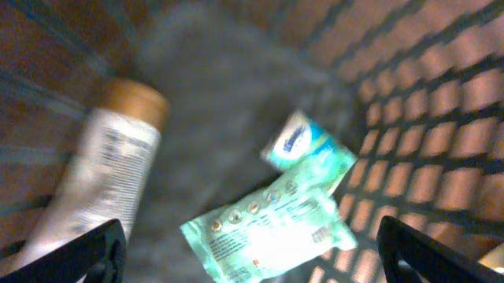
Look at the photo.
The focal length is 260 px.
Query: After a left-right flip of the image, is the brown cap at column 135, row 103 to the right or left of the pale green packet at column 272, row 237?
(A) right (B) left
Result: (A) right
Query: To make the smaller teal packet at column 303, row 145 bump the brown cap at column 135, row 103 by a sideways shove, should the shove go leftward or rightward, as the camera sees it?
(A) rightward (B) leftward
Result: (B) leftward
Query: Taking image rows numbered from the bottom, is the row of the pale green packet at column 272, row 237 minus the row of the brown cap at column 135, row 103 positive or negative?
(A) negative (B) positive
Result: (A) negative
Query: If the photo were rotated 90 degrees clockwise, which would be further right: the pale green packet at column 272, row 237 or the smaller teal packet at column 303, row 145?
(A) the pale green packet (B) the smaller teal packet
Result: (B) the smaller teal packet
